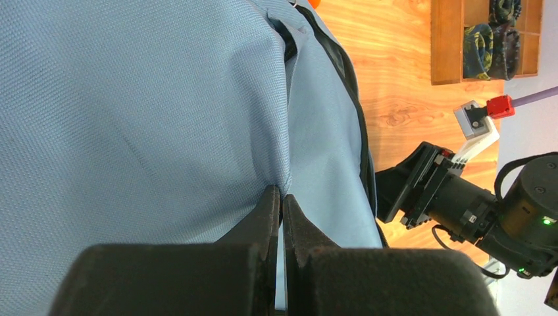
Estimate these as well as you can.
Input: The spot at pixel (531, 148) farther than the spot at pixel (43, 16) by in cm? No need to be exact. Reply in plain English.
Output: Subtracting the depth of the spot at pixel (43, 16) from that of the spot at pixel (531, 148) gives 57 cm.
Input: The spot at pixel (515, 198) farther than the spot at pixel (287, 176) by in cm? No need to be exact. Reply in plain English.
Output: Subtracting the depth of the spot at pixel (287, 176) from that of the spot at pixel (515, 198) gives 10 cm.
Input: The spot at pixel (442, 126) farther than the spot at pixel (199, 145) by in cm? No need to be exact. Reply in plain English.
Output: Subtracting the depth of the spot at pixel (199, 145) from that of the spot at pixel (442, 126) gives 39 cm.
Input: the depth at the spot at pixel (12, 112) in cm? No need to be exact. Reply in plain English.
Output: The image puts the spot at pixel (12, 112) at a depth of 10 cm.
